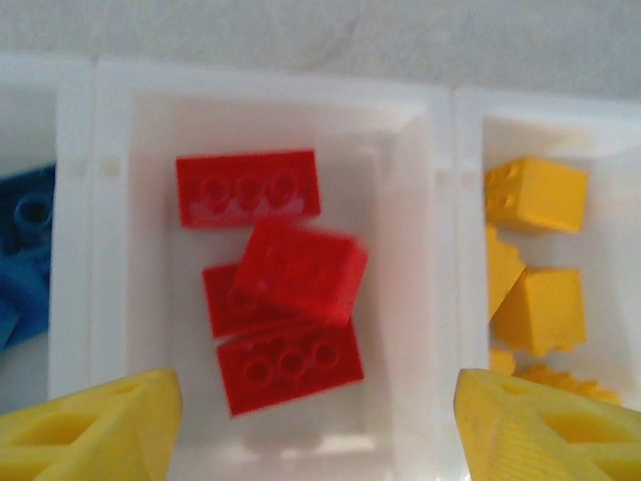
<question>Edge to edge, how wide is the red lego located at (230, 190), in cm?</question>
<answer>3.2 cm</answer>
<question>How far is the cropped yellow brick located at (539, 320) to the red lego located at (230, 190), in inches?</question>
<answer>6.4 in</answer>
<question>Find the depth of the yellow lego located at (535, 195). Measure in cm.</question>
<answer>19.8 cm</answer>
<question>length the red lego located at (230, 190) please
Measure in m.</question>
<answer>0.063 m</answer>
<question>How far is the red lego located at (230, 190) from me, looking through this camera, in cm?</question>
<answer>17.9 cm</answer>
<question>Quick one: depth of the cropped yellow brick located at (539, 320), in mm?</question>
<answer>195 mm</answer>
